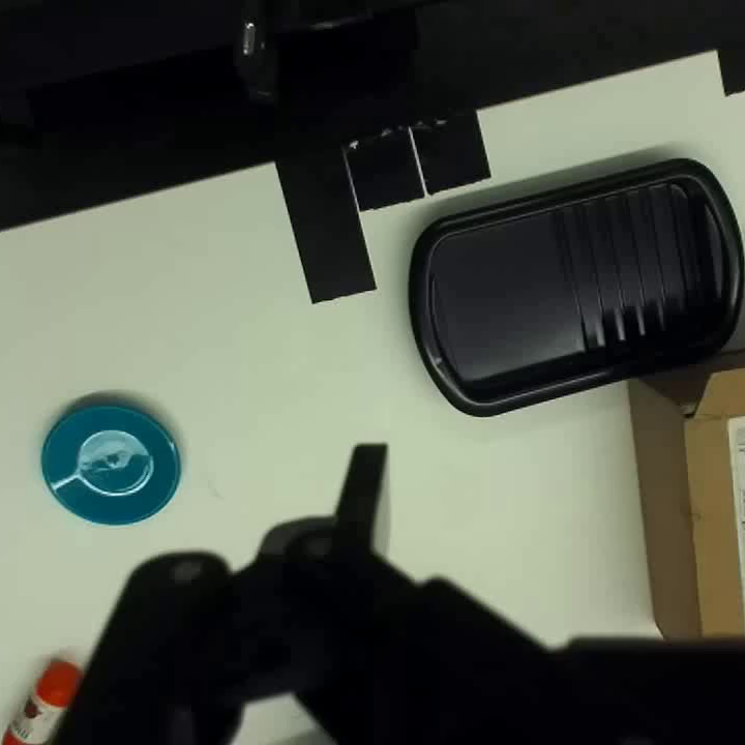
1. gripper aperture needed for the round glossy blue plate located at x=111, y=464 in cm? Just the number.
9.9
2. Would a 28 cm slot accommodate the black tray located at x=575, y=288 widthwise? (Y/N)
Y.
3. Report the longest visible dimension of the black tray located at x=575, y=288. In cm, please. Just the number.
25.6
